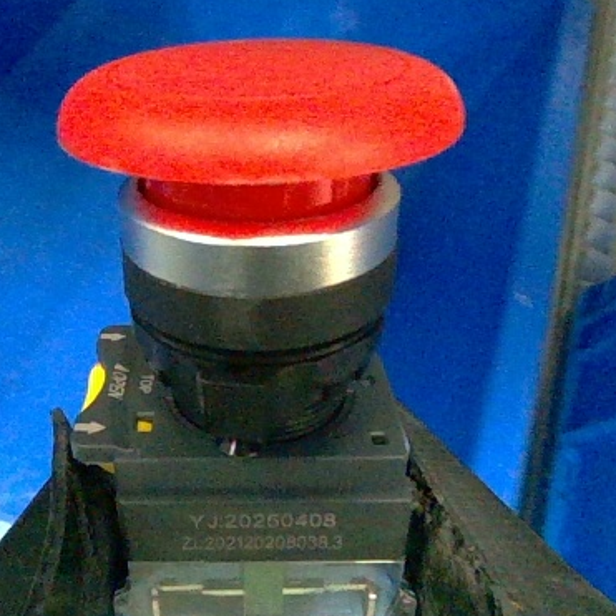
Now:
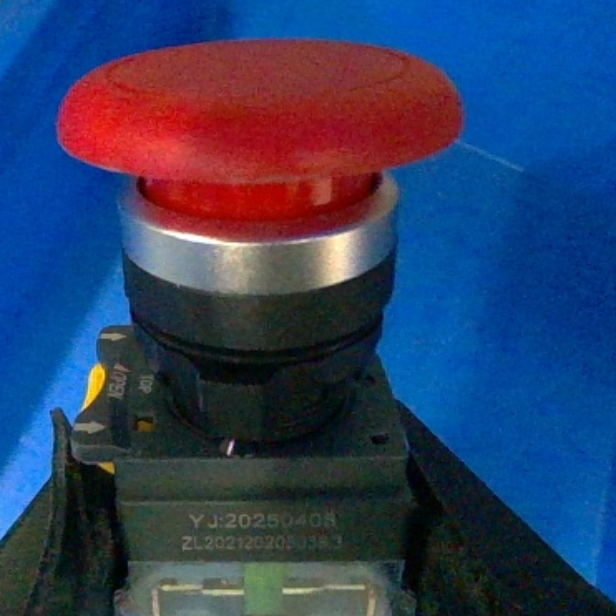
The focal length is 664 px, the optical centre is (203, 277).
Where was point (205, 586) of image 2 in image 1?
moved
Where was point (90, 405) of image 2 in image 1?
on the gripper
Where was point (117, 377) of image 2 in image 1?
on the gripper
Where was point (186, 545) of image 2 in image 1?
moved
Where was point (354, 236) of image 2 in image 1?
moved
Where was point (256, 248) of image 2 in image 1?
moved
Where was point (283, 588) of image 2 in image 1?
moved
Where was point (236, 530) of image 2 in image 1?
moved
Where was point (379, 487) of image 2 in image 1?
on the gripper
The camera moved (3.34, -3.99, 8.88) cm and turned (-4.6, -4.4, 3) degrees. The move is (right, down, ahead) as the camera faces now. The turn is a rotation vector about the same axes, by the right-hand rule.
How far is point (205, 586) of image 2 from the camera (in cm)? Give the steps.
In image 1: it moved, so can't triangulate
Depth by eye ≈ 7.8 cm
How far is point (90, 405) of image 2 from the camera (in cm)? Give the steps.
In image 1: it moves with the camera, so can't triangulate
Depth by eye ≈ 8.1 cm
